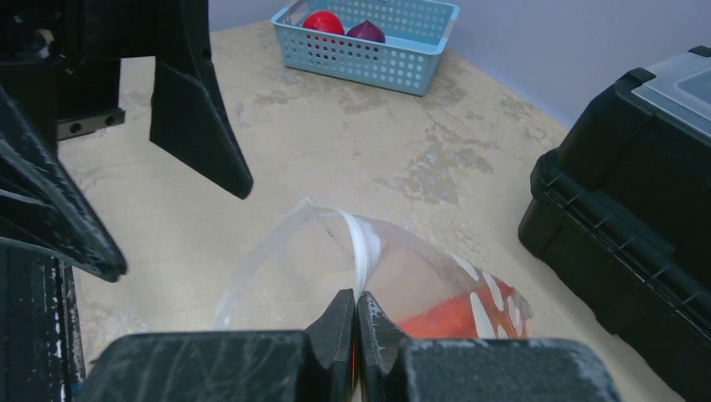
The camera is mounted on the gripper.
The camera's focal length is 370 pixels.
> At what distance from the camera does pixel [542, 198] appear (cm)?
Approximately 35.3 centimetres.
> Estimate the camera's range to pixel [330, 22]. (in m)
Approximately 0.647 metres.
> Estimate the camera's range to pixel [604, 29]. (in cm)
Approximately 50.9 centimetres.
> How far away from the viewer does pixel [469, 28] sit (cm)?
Approximately 71.2 centimetres.
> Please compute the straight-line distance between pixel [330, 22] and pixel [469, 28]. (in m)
Approximately 0.275 metres.
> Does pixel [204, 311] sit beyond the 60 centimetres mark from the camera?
No.
